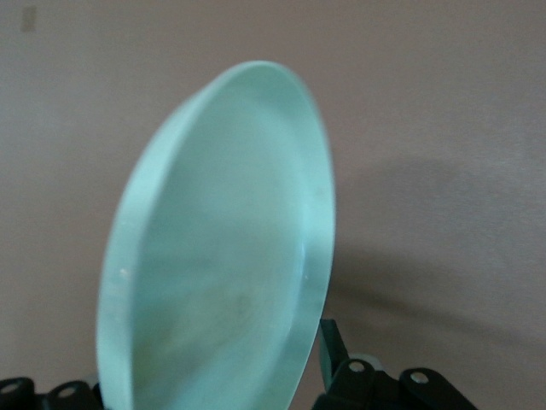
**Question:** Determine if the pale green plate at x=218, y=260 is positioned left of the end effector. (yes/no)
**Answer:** yes

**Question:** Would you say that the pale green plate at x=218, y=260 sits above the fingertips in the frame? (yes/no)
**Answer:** Yes.

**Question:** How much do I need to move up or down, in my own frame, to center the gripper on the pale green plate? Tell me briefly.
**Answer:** Jog 3.8 cm up.

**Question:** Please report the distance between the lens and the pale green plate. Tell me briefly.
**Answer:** It's 16.0 cm away.

